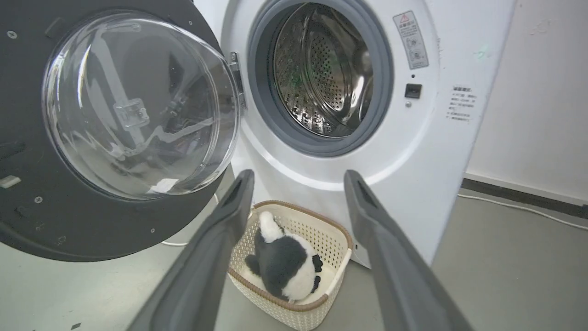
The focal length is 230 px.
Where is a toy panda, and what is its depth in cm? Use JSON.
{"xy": [285, 267], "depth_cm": 51.4}
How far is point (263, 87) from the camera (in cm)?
56.6
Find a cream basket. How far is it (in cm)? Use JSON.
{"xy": [322, 232], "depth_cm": 59.5}
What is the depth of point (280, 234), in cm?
58.7
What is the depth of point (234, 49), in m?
0.544
